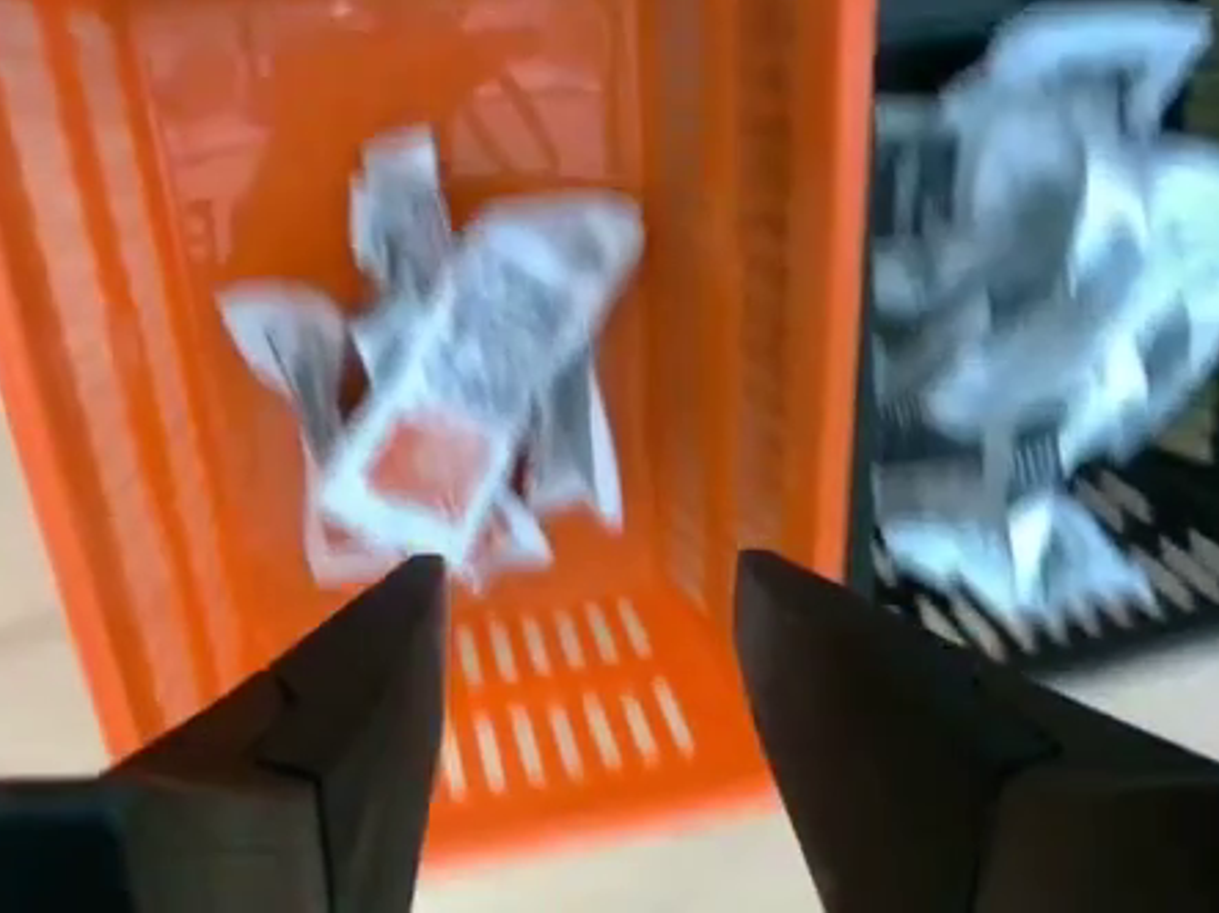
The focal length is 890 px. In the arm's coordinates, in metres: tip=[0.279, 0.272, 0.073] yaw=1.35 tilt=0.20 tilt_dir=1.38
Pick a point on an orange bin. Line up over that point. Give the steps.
Orange bin: pixel (372, 281)
Spot straight below the gripper: (498, 434)
Error right in the picture ≈ -0.020 m
Error up in the picture ≈ 0.026 m
Picture right, in the arm's axes = (cos(yaw), sin(yaw)) = (cos(1.35), sin(1.35)) = (0.219, 0.976)
Picture up, in the arm's axes = (-sin(yaw), cos(yaw)) = (-0.976, 0.219)
Move = error right * picture right + error up * picture up = -0.020 * (0.219, 0.976) + 0.026 * (-0.976, 0.219) = (-0.030, -0.014) m
Goal = tip + move = (0.279, 0.272) + (-0.030, -0.014) = (0.249, 0.258) m
Distance to move = sqrt((-0.030)^2 + (-0.014)^2) = 0.033 m
Lined up to begin with (within 0.02 m)? 0.033 >= 0.02, so no
